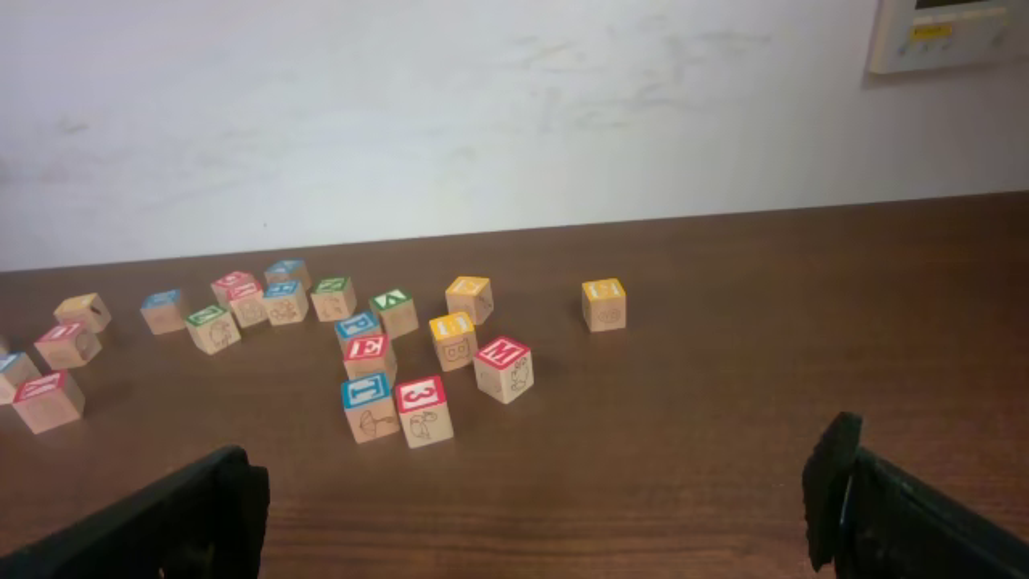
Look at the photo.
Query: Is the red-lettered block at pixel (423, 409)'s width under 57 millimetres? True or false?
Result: True
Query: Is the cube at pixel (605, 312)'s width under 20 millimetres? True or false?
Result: False
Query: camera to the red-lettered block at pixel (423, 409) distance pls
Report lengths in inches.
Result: 13.0 inches
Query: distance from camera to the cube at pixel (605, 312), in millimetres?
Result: 424 millimetres
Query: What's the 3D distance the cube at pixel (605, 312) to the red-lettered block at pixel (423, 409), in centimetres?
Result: 17.2 centimetres
